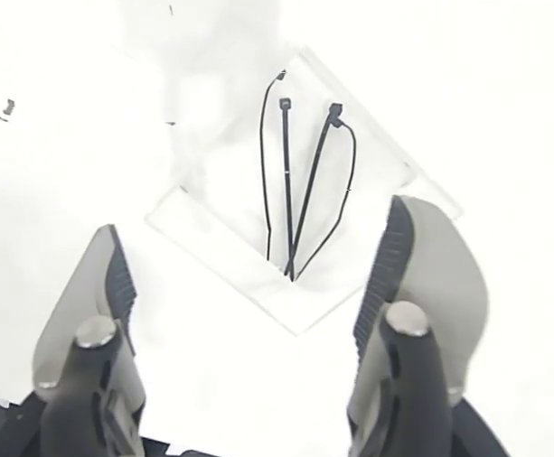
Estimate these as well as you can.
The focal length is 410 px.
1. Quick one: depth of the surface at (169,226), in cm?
21.0 cm
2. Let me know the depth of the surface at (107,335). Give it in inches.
3.4 in
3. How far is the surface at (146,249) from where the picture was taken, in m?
0.217 m
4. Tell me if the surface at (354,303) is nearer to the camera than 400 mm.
yes
